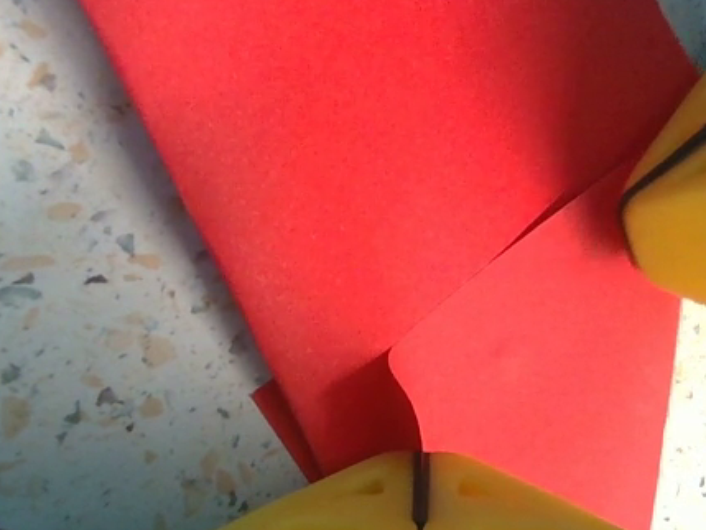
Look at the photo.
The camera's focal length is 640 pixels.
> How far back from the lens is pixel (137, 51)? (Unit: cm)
7.9
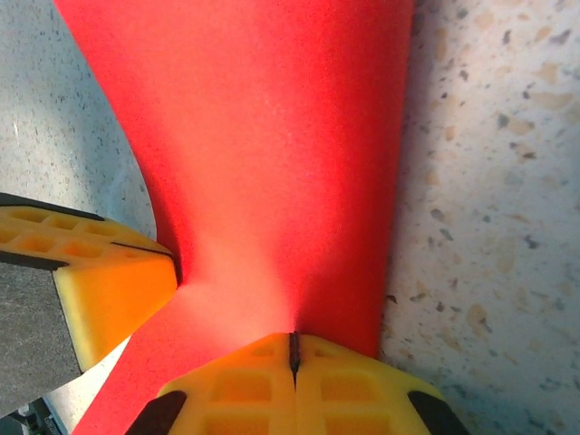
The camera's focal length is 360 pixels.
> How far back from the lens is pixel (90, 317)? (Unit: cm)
10.2
